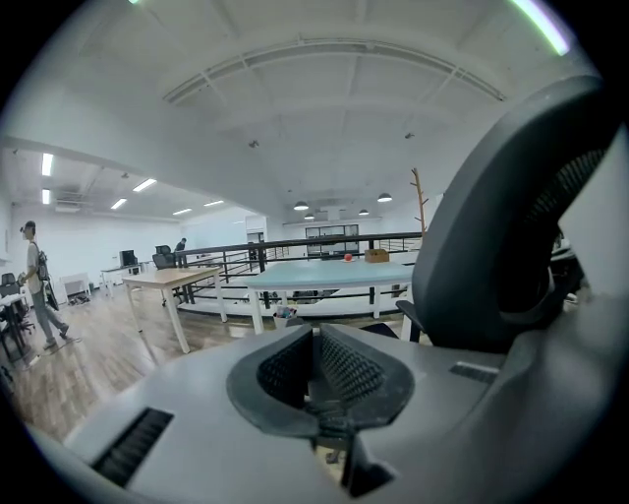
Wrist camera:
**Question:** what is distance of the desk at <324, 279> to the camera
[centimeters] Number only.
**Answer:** 99.9

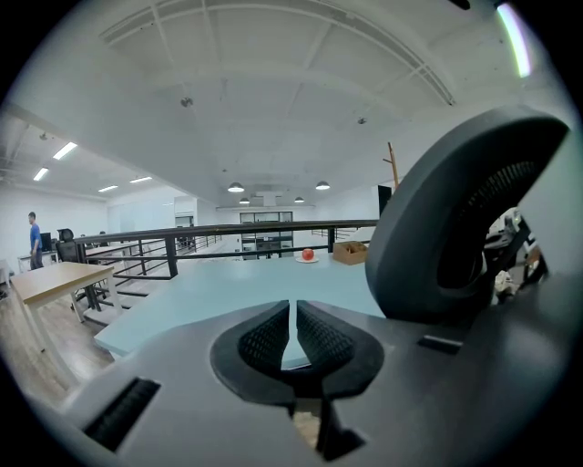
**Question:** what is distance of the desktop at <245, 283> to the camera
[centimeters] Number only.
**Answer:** 62.0

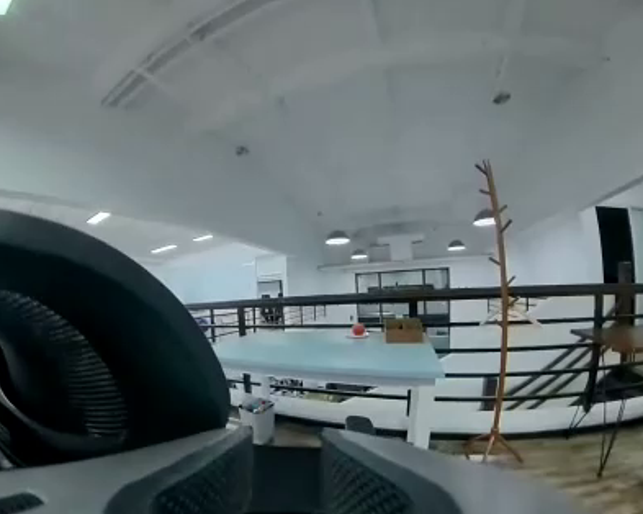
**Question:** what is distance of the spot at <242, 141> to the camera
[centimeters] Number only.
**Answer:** 409.3

